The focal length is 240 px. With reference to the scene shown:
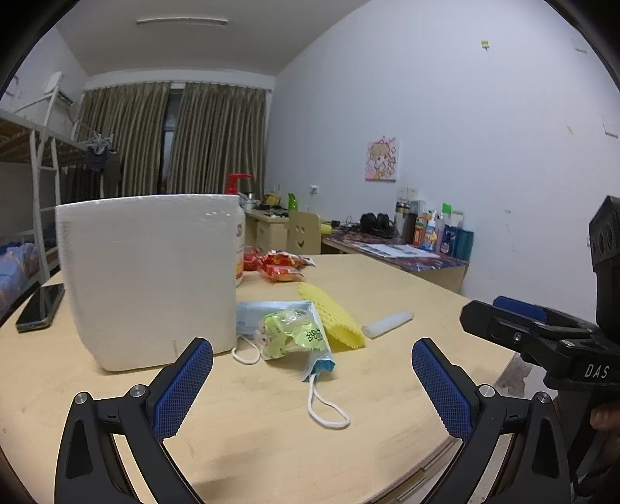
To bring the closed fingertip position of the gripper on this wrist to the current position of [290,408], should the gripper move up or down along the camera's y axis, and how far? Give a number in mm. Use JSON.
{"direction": "down", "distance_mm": 79}

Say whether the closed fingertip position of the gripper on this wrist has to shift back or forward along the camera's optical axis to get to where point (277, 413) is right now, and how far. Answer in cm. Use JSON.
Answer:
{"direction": "forward", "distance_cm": 3.5}

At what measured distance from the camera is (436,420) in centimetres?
15.8

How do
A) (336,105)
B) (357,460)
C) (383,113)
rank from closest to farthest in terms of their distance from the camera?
(357,460), (383,113), (336,105)

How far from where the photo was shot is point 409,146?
4.072ft

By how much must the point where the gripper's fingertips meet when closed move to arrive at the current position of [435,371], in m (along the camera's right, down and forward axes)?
(0.050, 0.006, -0.051)

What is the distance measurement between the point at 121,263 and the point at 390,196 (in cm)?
152.3

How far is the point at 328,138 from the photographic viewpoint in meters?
1.987

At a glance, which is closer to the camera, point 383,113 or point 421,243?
point 421,243

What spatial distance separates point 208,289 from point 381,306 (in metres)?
0.292

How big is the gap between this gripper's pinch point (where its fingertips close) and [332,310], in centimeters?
14.0

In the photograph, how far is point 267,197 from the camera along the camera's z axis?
2.993 metres

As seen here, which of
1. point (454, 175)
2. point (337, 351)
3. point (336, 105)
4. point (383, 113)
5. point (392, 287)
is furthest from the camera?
point (336, 105)

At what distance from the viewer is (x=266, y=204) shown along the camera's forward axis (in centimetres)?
291.9

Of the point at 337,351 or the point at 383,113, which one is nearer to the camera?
the point at 337,351

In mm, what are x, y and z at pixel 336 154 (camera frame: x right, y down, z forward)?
(223, -998, 1893)

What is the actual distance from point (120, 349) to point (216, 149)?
3.733 m

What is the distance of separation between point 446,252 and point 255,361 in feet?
3.554

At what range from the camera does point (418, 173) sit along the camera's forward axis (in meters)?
1.218

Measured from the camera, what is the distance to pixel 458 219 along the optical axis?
1020 mm

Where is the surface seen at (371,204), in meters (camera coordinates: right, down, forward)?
(0.420, -0.460, 1.597)

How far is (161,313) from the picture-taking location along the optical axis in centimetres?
17.8

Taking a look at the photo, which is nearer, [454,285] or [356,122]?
[454,285]

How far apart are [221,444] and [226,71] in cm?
445.1

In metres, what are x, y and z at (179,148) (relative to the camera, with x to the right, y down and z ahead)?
(-1.958, -1.794, 2.813)

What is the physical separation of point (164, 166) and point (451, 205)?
147.34 inches

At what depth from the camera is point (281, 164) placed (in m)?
2.947
